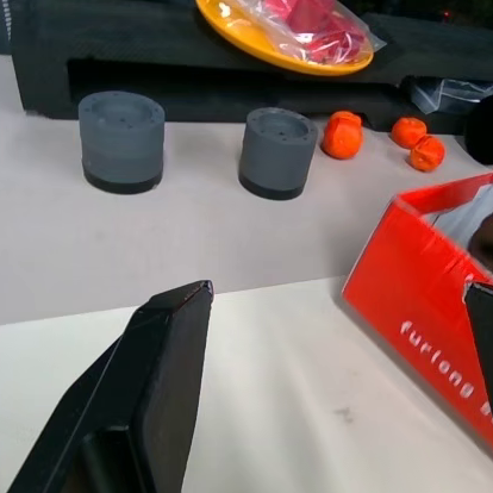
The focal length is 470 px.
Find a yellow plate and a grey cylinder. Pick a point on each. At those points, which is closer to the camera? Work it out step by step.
Yellow plate: pixel (247, 36), depth ≈ 44.0 cm
Grey cylinder: pixel (279, 136), depth ≈ 39.1 cm
Compare the depths: 39.1 < 44.0
Closer: grey cylinder
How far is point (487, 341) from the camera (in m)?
0.096
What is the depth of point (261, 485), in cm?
23.8
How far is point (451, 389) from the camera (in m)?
0.285
